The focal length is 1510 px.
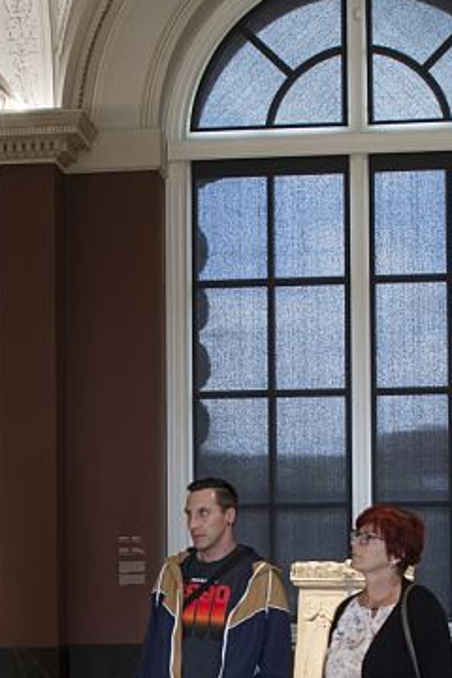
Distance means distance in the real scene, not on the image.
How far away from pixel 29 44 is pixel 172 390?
277cm

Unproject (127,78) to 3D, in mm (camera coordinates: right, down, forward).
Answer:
(-758, -1990, 11761)

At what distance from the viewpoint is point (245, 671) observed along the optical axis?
5.18 metres

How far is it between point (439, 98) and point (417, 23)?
0.62 meters

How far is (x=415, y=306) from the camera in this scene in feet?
37.6

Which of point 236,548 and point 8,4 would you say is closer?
point 236,548

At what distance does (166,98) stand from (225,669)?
729 cm

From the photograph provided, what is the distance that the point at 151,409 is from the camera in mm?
11306

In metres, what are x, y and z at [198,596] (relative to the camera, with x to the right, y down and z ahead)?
(-0.10, 0.90, 5.27)

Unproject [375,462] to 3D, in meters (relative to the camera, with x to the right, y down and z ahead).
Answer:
(1.12, 0.93, 11.34)

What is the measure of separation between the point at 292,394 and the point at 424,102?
244 centimetres

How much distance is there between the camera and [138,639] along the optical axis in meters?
11.0

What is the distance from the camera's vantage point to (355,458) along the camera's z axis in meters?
11.3

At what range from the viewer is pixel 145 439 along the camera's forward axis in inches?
444

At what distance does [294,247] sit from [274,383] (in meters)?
1.05

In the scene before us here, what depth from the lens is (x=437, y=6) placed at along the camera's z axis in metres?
11.8

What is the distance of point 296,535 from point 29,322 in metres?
2.56

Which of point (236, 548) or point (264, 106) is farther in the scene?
point (264, 106)

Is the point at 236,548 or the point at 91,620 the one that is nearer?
the point at 236,548

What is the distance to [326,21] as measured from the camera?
11.9 m

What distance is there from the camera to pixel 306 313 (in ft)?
37.9
